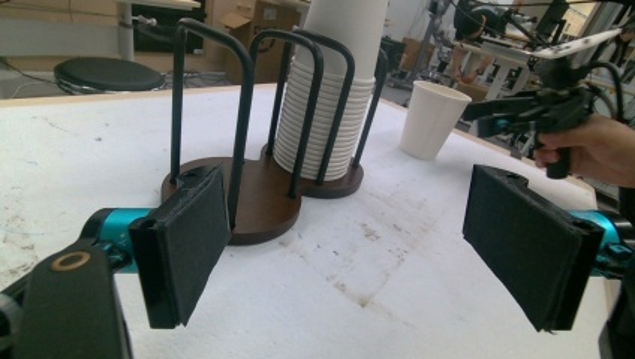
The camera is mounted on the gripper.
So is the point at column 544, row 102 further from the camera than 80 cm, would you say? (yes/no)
No
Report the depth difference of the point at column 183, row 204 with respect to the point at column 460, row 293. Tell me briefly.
Around -15.6 cm, I think.
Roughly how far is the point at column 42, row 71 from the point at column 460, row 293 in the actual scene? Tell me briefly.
Looks like 229.1 cm.
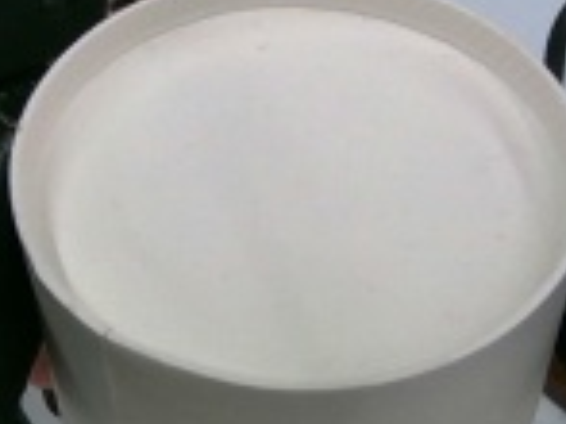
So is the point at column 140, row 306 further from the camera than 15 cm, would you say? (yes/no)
No
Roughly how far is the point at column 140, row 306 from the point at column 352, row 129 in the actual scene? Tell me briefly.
Looks like 3.0 cm.
